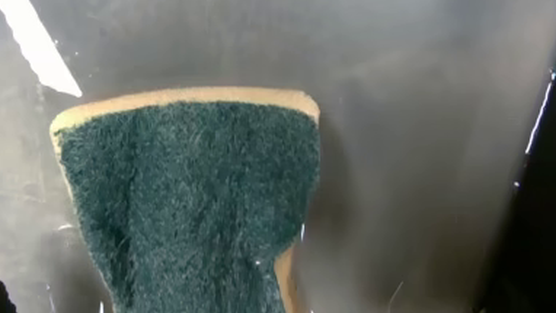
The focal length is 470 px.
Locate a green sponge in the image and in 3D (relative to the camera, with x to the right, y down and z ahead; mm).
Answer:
(192, 239), at (-16, 16, 90)

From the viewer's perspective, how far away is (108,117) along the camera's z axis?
0.284 feet

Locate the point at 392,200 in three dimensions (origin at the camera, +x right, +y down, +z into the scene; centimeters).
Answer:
(2.9, 1.1, 12.1)

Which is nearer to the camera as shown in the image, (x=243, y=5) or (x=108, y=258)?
(x=108, y=258)

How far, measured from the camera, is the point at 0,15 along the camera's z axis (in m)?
0.106

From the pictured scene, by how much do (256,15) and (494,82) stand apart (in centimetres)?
6.2

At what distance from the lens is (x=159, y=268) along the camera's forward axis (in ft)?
0.299

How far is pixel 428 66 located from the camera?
0.119m

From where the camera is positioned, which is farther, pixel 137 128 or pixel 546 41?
pixel 546 41

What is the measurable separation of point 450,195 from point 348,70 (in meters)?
0.041

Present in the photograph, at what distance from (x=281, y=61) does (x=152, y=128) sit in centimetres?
4.1

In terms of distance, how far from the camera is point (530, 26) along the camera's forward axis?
0.120 m

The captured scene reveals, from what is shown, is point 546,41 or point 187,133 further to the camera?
point 546,41

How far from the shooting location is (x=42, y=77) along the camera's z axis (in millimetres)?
109

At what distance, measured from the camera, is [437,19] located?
118mm

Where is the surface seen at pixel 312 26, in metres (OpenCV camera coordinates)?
(0.008, -0.032, 0.115)

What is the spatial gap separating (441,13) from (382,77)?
0.071 feet

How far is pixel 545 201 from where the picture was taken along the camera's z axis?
0.116 metres
